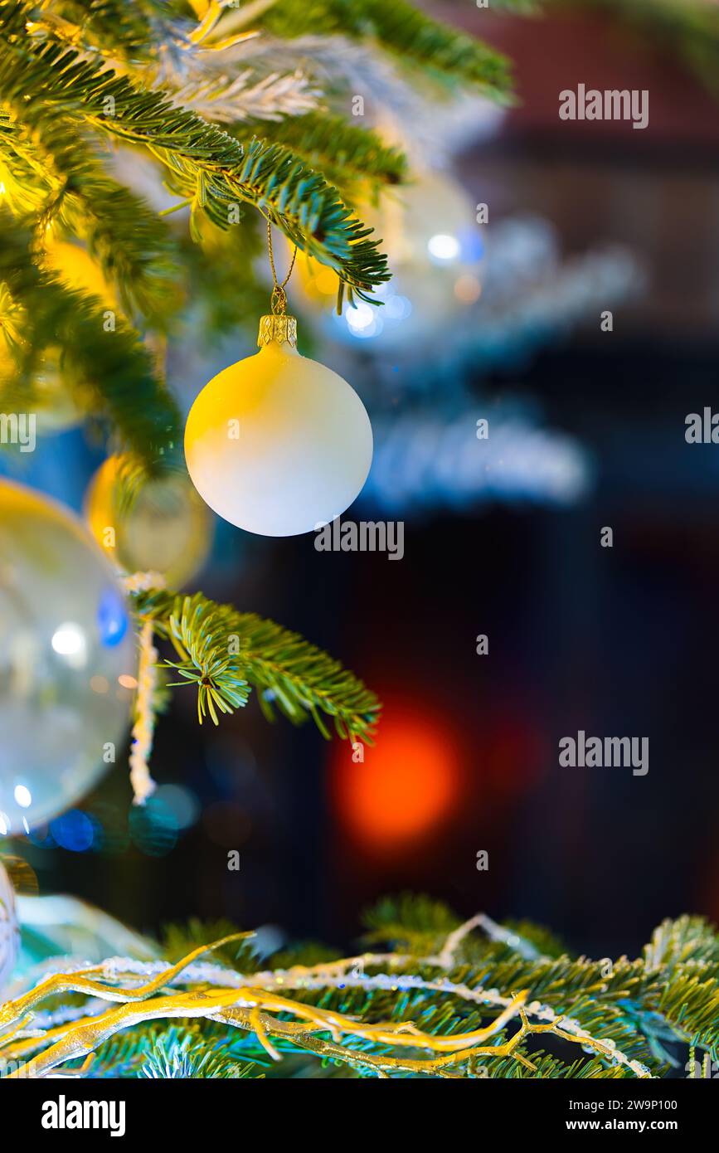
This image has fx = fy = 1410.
Operator: What's the fir branch at x=258, y=664's width in centimeters? Roughly is fine.
Robot: About 4 centimeters.
Operator: Please tell me how long the yellow and white ornament at x=279, y=437 is. Report lengths in centimeters. Roughly is fine.
Robot: About 8 centimeters.
Operator: Find the depth of the fir branch at x=258, y=664. Report lengths in centimeters. Roughly is fine.
Robot: About 48 centimeters.
Operator: Can you estimate how wide the yellow and white ornament at x=279, y=437 actually is in centimeters? Roughly is fine.
Robot: About 6 centimeters.
